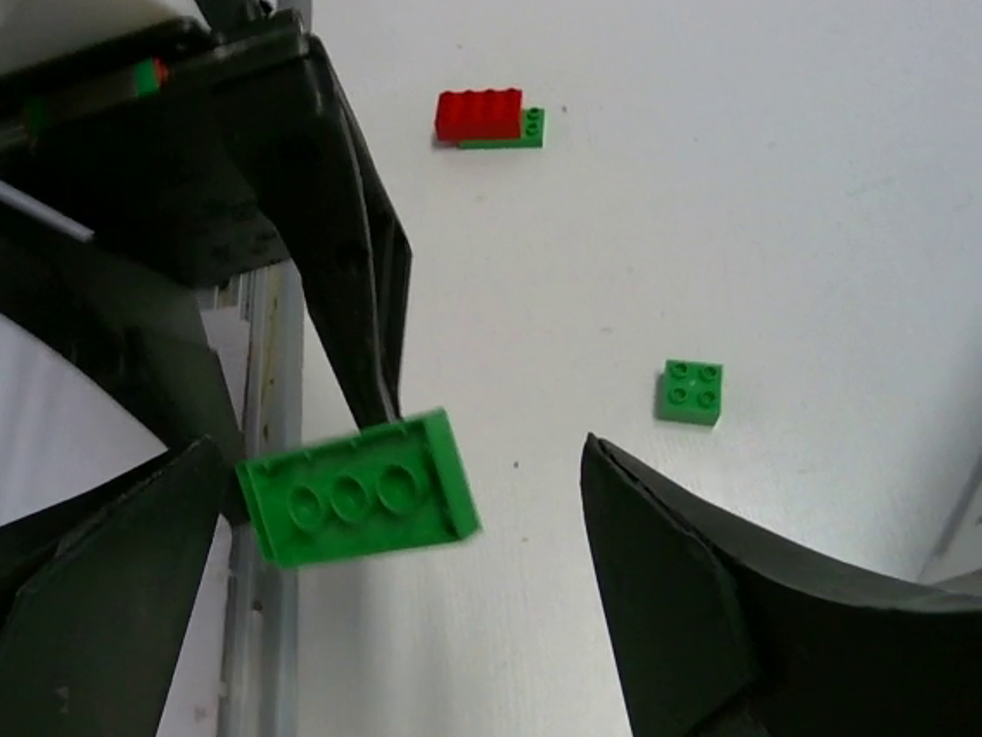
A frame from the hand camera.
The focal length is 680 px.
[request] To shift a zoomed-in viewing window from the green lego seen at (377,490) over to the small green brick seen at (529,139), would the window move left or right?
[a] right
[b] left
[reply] a
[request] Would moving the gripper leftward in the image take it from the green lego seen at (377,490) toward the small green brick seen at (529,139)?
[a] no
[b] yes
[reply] a
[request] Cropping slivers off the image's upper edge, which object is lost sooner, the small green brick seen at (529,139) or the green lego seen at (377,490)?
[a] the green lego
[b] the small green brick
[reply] b
